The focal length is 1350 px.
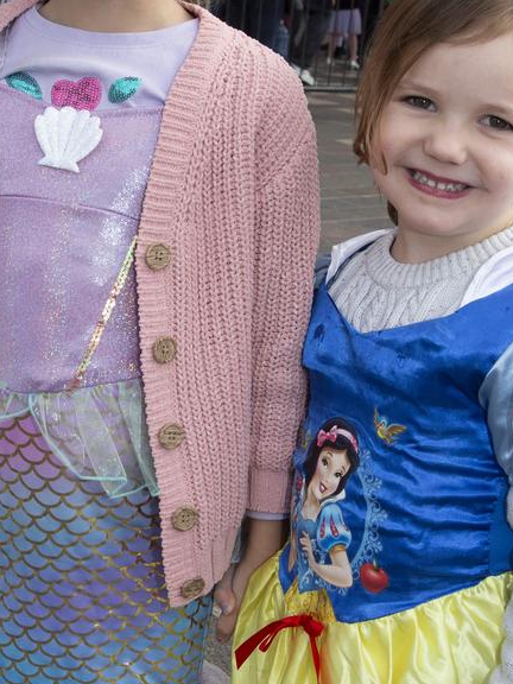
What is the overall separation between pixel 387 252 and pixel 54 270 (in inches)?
16.6

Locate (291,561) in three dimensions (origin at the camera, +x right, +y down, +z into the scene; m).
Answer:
(0.05, 0.28, 1.74)

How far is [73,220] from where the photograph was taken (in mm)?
1593

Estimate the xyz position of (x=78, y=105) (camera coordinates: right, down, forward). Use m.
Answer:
(-0.21, -0.28, 1.61)

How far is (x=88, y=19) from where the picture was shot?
1.65 metres

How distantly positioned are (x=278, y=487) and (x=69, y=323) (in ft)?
1.17

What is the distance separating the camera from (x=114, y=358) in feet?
5.29

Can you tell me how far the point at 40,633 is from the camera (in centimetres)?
171

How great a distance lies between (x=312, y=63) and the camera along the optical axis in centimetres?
1200

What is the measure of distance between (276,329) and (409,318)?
181 mm

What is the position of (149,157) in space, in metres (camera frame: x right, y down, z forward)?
(-0.13, -0.22, 1.60)

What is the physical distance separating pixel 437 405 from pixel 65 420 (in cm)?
44

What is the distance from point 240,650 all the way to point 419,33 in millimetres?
822

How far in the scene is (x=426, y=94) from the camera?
1.56 metres

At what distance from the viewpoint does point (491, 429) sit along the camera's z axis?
1504mm

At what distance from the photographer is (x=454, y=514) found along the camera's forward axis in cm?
155

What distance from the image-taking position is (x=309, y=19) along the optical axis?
1086 cm

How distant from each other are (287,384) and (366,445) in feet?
0.50
